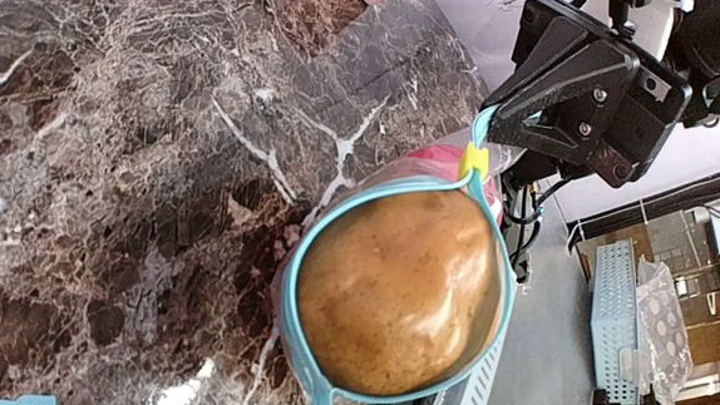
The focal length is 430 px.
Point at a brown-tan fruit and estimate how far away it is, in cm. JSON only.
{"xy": [400, 281], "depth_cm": 10.5}
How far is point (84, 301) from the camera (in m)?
0.144
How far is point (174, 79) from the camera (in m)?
0.200
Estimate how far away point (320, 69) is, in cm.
28.8
